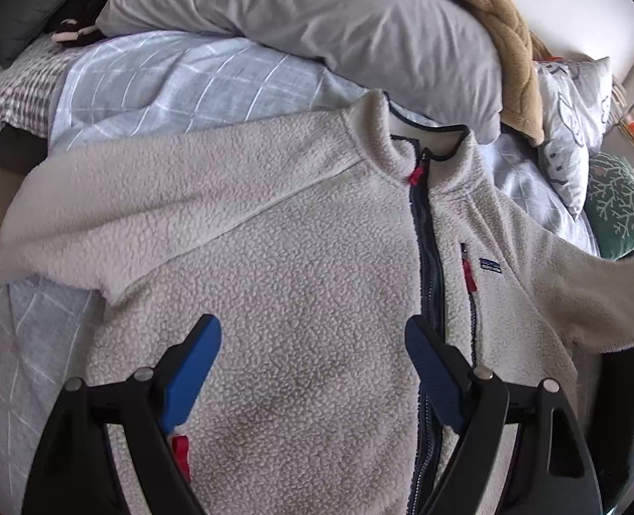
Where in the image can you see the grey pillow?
(323, 21)

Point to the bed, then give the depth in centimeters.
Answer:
(155,83), 26.5 centimeters

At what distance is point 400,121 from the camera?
1.063ft

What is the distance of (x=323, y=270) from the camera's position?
22.6 cm

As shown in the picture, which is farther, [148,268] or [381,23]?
[381,23]

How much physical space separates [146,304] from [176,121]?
0.761 feet

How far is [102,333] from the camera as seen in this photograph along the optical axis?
0.156m

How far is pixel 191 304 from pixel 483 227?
0.337m

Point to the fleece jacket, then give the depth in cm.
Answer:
[305, 286], 21.6 cm

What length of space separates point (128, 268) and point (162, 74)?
28.7cm

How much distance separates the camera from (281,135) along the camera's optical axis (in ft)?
0.923

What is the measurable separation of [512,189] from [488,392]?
0.477 meters

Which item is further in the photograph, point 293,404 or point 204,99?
point 204,99

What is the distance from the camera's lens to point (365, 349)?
202mm

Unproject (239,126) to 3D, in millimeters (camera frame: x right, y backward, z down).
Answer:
(-88, -275, -149)

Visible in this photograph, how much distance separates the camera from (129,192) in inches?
8.47

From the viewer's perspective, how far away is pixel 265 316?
197 millimetres

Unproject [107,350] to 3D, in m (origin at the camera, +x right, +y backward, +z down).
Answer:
(-0.158, -0.151, 0.072)

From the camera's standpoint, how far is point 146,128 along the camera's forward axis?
25.8cm

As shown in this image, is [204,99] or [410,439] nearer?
[410,439]
